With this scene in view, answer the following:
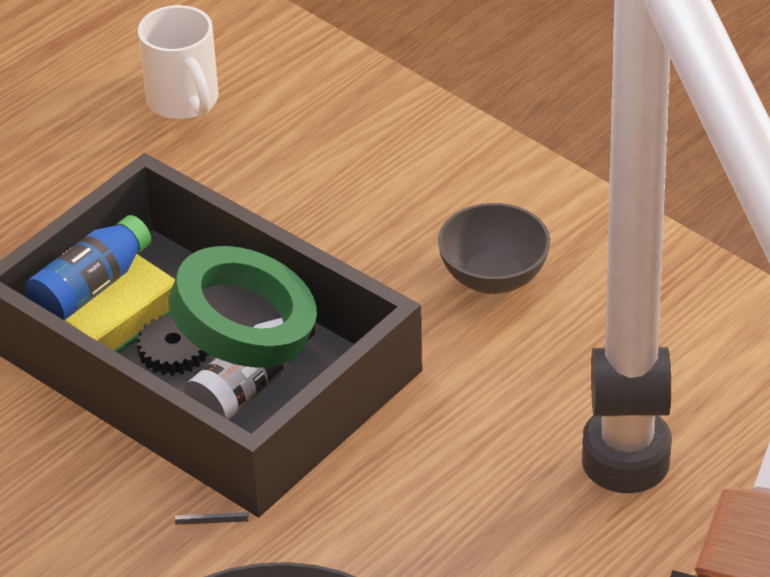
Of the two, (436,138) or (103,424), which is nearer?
(103,424)

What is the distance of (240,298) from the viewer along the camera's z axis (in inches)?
82.71

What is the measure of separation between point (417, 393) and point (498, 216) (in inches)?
7.64

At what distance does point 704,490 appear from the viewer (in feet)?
6.360

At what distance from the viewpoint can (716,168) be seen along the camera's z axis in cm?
327.7

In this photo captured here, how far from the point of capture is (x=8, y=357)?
205.4cm

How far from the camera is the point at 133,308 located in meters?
2.048

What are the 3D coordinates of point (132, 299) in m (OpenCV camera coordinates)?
(-0.206, 0.009, 2.055)

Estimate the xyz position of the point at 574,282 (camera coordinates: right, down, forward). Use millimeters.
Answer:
(158, -5, 2110)

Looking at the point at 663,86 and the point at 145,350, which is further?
the point at 145,350

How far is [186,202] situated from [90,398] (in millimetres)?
202

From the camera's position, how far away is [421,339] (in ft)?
6.605

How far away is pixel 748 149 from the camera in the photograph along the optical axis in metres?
1.610

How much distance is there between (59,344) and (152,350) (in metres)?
0.089

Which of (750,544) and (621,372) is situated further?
(621,372)

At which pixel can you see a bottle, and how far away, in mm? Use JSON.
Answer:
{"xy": [88, 267], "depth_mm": 2026}

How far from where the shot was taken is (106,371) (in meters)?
1.957

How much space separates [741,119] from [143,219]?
0.687 m
